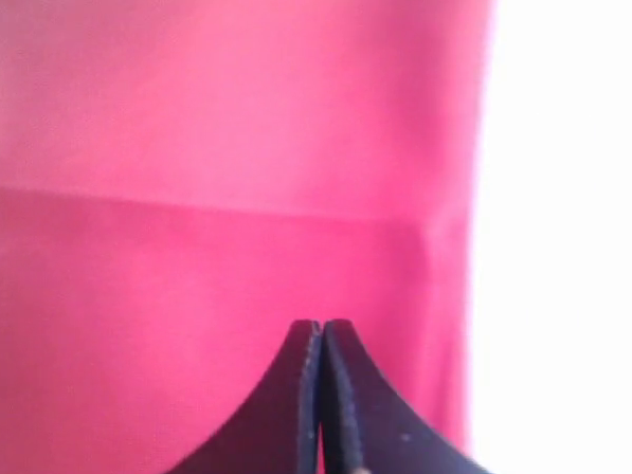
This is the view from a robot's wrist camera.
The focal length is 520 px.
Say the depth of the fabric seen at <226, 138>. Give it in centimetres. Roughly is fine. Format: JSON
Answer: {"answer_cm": 18}
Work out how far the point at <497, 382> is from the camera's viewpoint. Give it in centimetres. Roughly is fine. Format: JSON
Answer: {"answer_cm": 20}
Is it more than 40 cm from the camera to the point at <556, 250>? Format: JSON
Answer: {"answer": false}
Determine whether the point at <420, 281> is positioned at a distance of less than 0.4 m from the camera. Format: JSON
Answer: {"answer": true}
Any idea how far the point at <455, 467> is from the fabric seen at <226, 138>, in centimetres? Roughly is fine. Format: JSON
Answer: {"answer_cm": 14}
